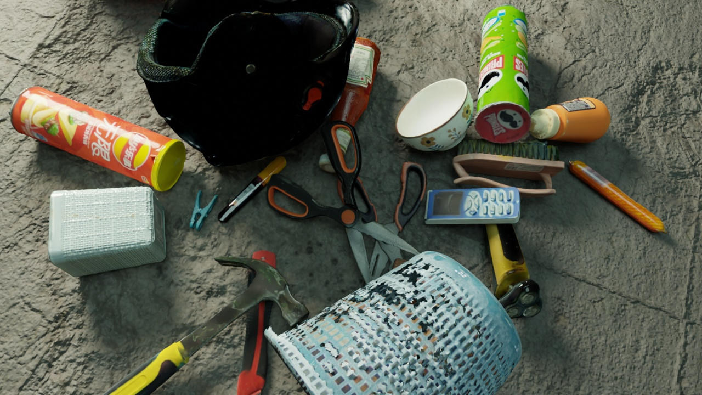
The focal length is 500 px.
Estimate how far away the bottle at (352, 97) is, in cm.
72.3
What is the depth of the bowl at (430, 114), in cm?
71.1
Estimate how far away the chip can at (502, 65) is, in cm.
72.3
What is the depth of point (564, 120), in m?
0.678
